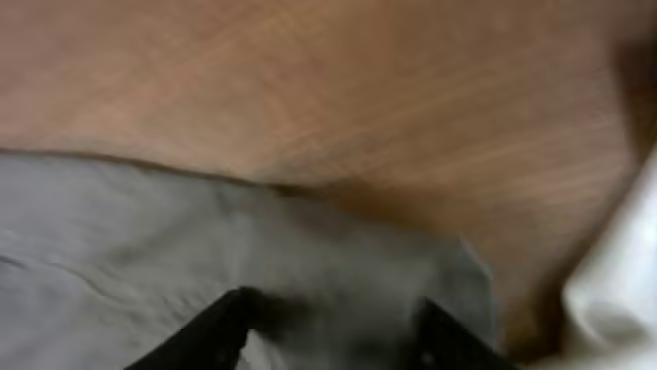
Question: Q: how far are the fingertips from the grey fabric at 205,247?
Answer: 50 millimeters

